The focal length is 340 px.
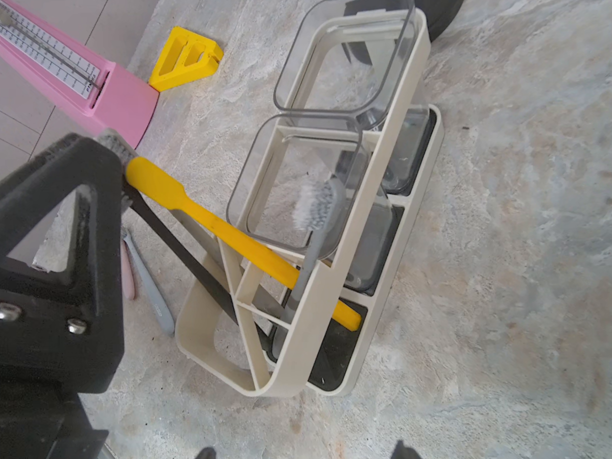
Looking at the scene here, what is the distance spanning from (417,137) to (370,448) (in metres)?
0.233

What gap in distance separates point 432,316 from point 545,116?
0.521 ft

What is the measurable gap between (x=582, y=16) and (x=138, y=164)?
0.328 m

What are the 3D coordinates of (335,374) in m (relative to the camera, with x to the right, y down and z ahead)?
(0.022, 0.102, 0.241)

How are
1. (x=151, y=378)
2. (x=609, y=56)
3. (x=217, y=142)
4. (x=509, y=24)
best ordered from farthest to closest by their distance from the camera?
(x=217, y=142) > (x=151, y=378) > (x=509, y=24) > (x=609, y=56)

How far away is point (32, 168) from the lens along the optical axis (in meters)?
0.113

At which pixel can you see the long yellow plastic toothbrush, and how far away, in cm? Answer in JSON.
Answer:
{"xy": [234, 237], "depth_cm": 17.3}

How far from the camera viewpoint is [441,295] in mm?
243

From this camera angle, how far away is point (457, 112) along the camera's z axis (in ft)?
0.958

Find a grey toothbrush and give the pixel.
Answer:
(316,200)

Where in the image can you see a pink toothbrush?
[128,278]

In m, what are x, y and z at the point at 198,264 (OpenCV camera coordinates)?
(-0.062, 0.020, 0.193)

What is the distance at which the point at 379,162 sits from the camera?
19.9 centimetres

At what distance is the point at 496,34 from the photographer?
30.1 centimetres

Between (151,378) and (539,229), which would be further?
(151,378)

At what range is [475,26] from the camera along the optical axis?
314 millimetres

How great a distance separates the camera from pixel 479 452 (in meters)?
0.198

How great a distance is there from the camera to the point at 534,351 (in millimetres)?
205

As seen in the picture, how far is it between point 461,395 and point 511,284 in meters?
0.077

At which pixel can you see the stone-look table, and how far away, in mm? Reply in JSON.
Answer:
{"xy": [566, 265], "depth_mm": 215}

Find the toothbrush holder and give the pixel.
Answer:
(213, 368)

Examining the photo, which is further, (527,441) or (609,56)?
(609,56)
